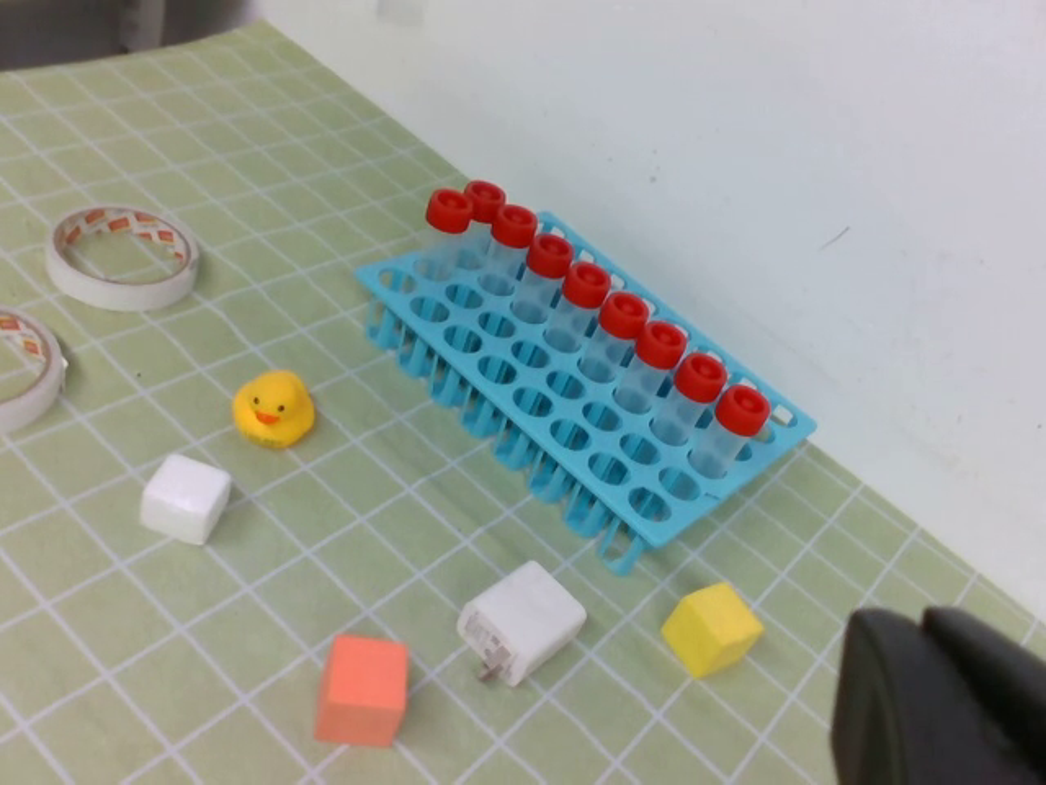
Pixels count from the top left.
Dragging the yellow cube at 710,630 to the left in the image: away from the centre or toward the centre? toward the centre
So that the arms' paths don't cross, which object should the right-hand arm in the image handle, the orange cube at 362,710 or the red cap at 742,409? the red cap
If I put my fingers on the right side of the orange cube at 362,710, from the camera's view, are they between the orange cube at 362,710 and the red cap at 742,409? yes
